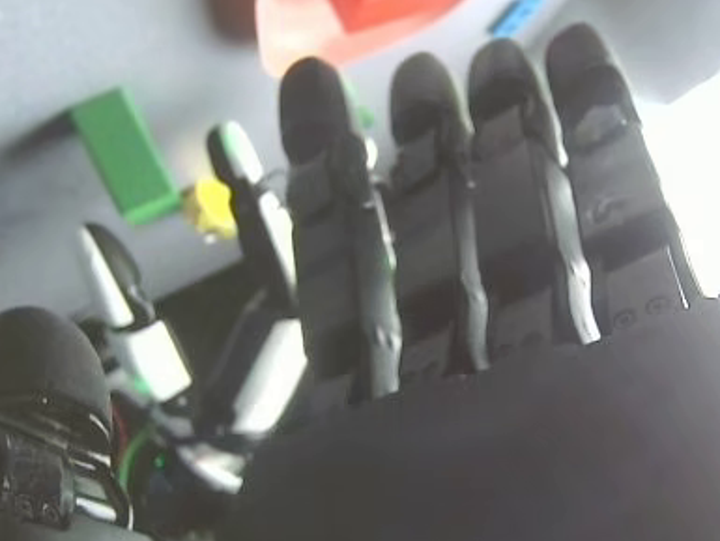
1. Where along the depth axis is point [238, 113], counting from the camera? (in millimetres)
About 409 millimetres.
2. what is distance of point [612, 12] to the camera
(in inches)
About 19 inches.
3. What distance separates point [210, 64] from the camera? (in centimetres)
Roughly 34 centimetres from the viewpoint.
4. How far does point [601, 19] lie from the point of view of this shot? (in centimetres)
Roughly 49 centimetres.
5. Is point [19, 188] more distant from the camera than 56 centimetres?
no
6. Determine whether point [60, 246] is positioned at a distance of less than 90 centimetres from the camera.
yes
